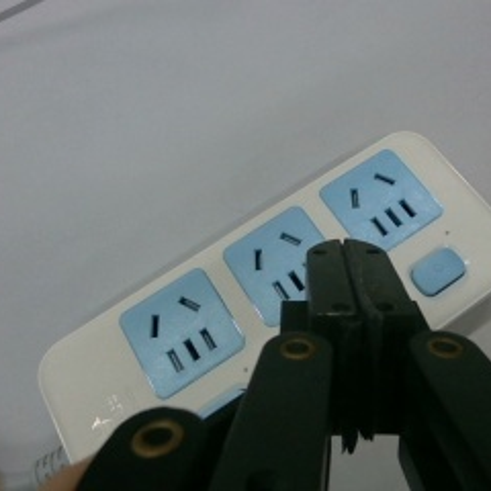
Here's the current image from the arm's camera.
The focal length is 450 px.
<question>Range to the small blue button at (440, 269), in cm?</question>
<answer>15.3 cm</answer>
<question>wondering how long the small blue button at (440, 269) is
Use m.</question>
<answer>0.019 m</answer>
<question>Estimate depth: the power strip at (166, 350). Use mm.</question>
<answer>149 mm</answer>
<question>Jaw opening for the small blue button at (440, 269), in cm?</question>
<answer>1.2 cm</answer>
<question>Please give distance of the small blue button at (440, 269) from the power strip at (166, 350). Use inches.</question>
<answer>3.8 in</answer>
